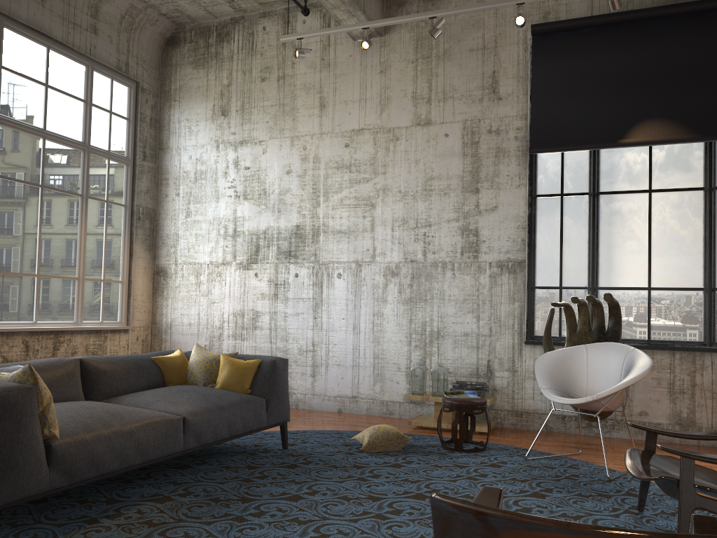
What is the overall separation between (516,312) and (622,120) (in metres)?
2.32

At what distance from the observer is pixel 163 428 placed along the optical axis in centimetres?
404

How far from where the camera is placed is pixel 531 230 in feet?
22.9

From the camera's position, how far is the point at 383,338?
24.7ft

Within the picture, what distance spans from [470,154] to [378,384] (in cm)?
293

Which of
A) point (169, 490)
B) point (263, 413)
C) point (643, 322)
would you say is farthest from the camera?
point (643, 322)

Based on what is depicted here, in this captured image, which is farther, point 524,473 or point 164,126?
point 164,126

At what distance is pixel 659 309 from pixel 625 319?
1.11 ft

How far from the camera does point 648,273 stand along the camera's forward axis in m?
6.55

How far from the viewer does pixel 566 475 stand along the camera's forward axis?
4.87 m

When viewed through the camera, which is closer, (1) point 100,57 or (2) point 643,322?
(2) point 643,322

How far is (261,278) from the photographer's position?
26.9 feet

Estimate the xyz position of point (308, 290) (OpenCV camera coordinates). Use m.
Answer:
(-0.64, 0.02, 7.92)

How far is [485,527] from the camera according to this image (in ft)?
4.97

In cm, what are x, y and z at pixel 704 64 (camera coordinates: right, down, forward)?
(353, -229, 633)

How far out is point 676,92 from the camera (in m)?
6.42

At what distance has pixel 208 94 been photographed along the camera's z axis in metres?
8.64

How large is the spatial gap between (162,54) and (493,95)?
4.89 m

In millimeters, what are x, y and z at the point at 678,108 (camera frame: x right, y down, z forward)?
(3307, -1858, 6406)

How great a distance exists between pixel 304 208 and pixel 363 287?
1.32 m

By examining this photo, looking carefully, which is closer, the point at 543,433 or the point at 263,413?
the point at 263,413

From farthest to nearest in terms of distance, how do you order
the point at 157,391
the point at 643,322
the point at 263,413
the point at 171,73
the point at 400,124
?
the point at 171,73, the point at 400,124, the point at 643,322, the point at 263,413, the point at 157,391

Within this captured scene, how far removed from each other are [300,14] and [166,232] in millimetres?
3479
